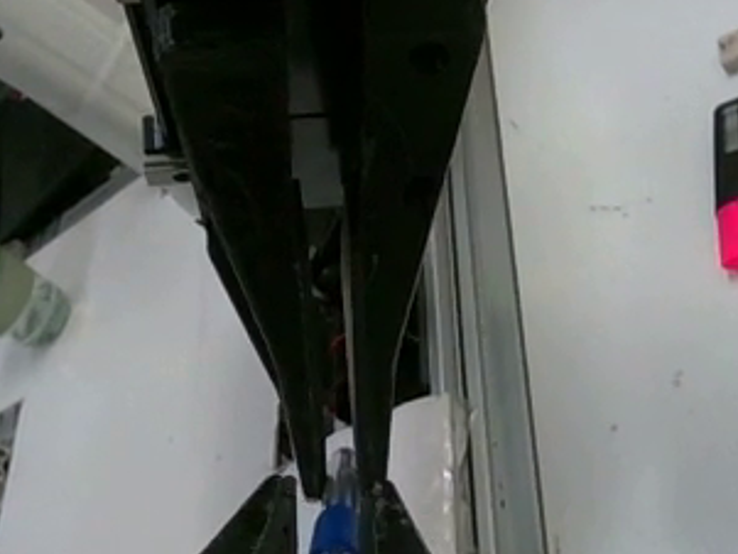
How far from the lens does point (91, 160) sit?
108.9 cm

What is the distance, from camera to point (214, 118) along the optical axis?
0.598 ft

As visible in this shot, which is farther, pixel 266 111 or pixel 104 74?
pixel 104 74

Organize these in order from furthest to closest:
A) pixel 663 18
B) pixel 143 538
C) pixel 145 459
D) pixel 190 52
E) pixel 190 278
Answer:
1. pixel 190 278
2. pixel 145 459
3. pixel 143 538
4. pixel 663 18
5. pixel 190 52

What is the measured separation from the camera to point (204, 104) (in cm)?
18.0

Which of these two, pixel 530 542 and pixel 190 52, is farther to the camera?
pixel 530 542

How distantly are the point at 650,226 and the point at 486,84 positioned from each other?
21.1cm

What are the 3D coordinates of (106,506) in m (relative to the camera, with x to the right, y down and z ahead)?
(-0.213, 0.186, 0.764)

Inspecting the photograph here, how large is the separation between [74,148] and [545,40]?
63.6cm

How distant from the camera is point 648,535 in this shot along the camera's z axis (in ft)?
1.469

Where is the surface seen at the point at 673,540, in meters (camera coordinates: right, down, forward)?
(0.142, 0.123, 0.438)

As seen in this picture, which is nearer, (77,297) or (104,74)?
(104,74)

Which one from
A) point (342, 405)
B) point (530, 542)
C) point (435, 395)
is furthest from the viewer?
point (435, 395)

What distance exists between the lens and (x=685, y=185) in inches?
21.21

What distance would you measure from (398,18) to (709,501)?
0.338 m

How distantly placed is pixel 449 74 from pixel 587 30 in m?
0.512

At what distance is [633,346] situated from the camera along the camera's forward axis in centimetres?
50.8

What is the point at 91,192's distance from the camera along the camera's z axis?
1.112 meters

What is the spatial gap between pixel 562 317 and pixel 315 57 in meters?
0.381

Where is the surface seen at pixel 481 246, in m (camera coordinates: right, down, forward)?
(0.072, -0.019, 0.625)

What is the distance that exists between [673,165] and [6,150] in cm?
98.5

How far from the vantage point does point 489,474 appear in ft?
1.747

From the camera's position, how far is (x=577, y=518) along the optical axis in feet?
1.567
